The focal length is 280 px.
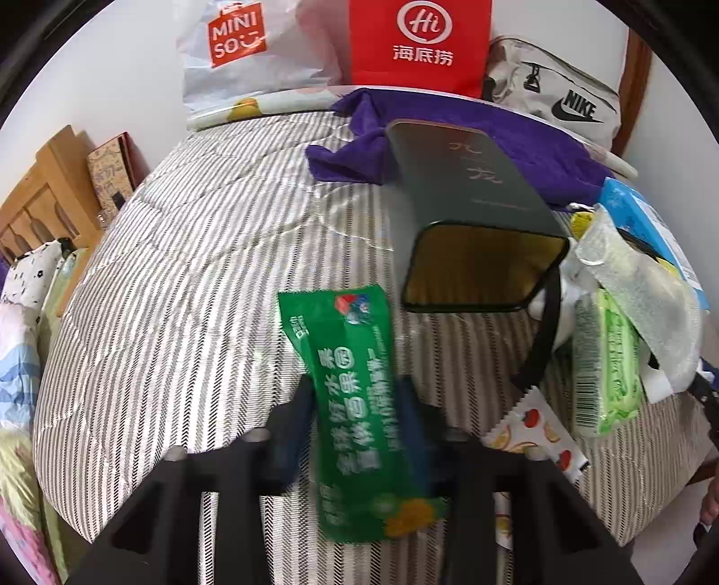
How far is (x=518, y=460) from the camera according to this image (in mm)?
66

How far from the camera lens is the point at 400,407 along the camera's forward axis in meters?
0.101

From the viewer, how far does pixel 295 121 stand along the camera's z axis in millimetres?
302

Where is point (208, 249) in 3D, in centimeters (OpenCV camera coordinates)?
(-10.5, -4.5, 17.5)

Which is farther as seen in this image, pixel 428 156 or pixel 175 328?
pixel 175 328

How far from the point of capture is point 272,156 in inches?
9.65

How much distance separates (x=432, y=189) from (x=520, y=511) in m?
0.120

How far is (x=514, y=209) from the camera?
0.100 metres

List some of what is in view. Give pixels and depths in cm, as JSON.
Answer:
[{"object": "striped bed", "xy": [201, 252], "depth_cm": 17.4}, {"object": "green snack packet", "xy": [360, 405], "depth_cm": 10.7}]

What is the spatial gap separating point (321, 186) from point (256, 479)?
20.9 centimetres

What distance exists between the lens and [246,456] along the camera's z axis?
0.068 m

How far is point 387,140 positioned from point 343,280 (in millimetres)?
97

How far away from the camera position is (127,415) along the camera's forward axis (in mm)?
112

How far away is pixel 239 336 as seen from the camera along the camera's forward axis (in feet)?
0.458

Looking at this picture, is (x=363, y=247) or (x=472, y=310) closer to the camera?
(x=472, y=310)

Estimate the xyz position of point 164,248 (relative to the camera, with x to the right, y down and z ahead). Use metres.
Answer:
(-0.152, -0.051, 0.179)

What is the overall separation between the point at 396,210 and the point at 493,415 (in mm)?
118
